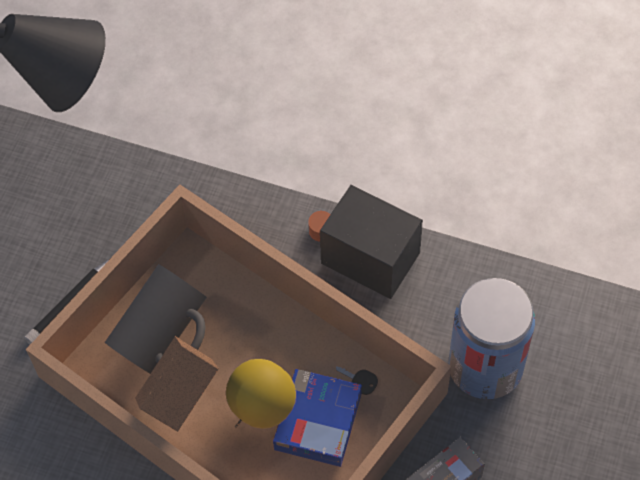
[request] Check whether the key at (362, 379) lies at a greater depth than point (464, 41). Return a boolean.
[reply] false
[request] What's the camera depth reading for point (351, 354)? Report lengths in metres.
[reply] 1.7 m
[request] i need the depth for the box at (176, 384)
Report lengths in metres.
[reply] 1.5 m
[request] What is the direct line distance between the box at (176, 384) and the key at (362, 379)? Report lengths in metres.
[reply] 0.2 m
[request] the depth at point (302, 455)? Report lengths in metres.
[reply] 1.6 m
